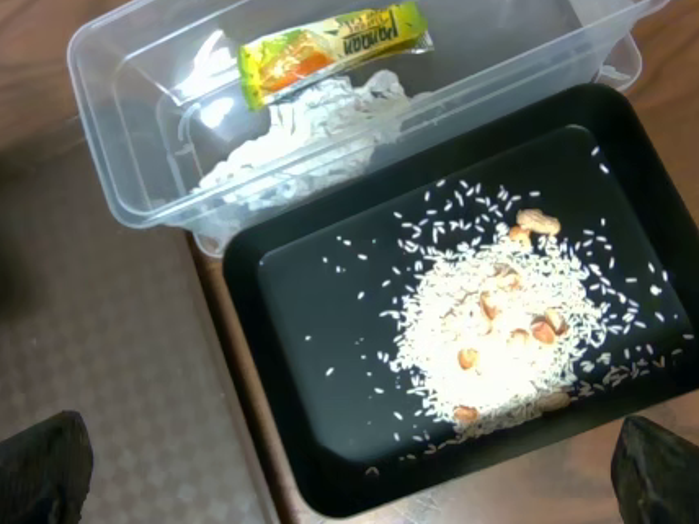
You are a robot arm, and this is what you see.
### Is the width of the black tray at (529, 154) under 20 centimeters?
no

### For a robot that picked up the black tray at (529, 154), which way would it carry it to reach the snack wrapper, left or right in the frame?
left

### To put the black tray at (529, 154) at the snack wrapper, which way in the frame must it move? Answer with up or down.
up

